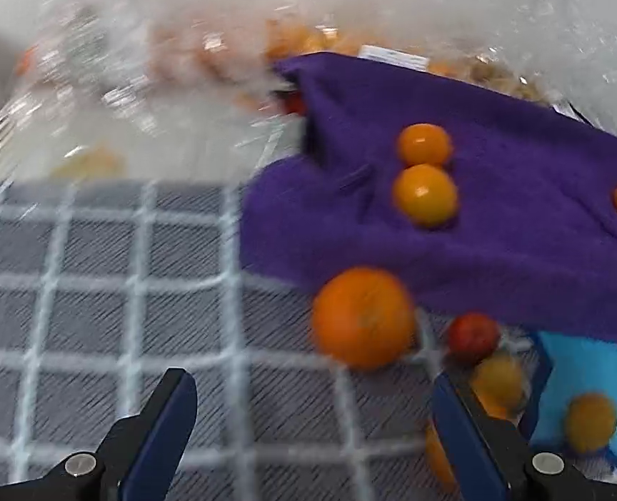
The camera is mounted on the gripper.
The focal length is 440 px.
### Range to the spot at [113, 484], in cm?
around 6.5 cm

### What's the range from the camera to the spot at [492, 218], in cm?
around 24.9 cm

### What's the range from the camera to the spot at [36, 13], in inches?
around 14.7 in

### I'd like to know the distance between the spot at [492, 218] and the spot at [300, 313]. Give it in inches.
around 5.4 in

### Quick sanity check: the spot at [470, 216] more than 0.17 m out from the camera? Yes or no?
yes

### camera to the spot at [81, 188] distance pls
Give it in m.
around 0.207 m

